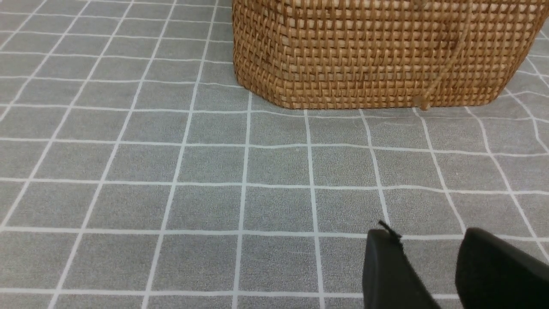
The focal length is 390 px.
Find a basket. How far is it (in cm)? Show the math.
Pixel: (377, 52)
Opposite edges: (233, 54), (526, 54)
Size in the image = 526 - 233 = 293 px
Actual size ≈ 23.1 cm
Depth = focal length * actual size / size in the image = 390 * 23.1 / 293 = 30.7 cm
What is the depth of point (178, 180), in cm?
25.5
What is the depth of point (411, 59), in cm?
28.9
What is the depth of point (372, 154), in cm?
28.3
